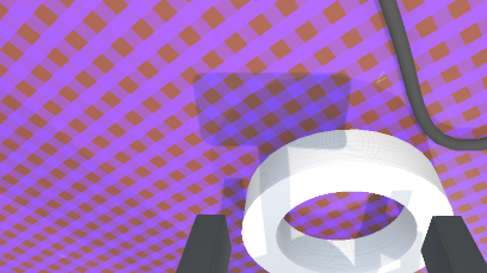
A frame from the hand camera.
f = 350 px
From the end effector fingertips to the roll of tape at pixel x=339, y=172 it is 4cm.
From the end effector fingertips to the spot at x=331, y=154 it is 4cm.
Right now, the spot at x=318, y=192 is 4cm from the gripper tips.
